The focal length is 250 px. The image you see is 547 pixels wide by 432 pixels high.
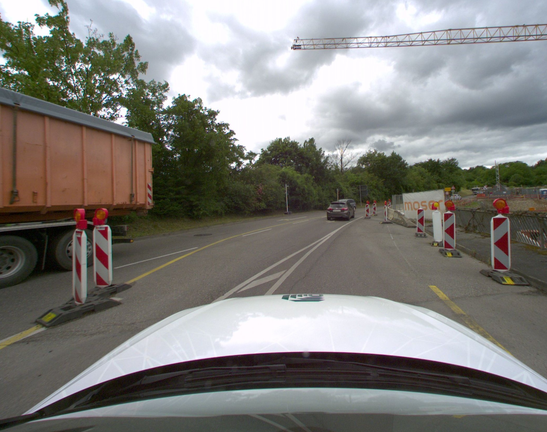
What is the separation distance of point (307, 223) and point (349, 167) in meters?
31.2

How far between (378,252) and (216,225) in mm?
11035

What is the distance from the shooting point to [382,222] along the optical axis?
1678cm

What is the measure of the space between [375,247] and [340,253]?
150 centimetres

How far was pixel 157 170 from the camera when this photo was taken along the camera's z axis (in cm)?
887

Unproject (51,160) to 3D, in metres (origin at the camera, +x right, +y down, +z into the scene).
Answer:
(-4.92, -1.25, 6.14)

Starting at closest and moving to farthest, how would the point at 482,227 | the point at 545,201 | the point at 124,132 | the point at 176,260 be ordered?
the point at 176,260 → the point at 124,132 → the point at 482,227 → the point at 545,201

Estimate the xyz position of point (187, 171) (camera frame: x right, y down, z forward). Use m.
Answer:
(-5.28, -2.76, 16.27)

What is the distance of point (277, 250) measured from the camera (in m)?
7.95

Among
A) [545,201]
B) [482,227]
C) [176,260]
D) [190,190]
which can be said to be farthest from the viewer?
[545,201]

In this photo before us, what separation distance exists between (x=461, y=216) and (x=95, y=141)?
15.2 m

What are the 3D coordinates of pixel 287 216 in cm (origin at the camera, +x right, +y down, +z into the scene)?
(149, 3, 2450)

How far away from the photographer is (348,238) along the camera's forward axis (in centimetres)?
1054

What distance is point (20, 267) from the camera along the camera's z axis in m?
5.62

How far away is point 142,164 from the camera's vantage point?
8340mm

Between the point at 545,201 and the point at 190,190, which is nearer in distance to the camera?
the point at 190,190

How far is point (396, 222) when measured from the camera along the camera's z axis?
54.9ft

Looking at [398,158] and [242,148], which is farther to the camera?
[398,158]

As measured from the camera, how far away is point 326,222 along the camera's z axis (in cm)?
1816

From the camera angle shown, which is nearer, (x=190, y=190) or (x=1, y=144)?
(x=1, y=144)

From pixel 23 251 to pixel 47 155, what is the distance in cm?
206

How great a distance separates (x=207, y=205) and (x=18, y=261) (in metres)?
12.5

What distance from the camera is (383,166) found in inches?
2049
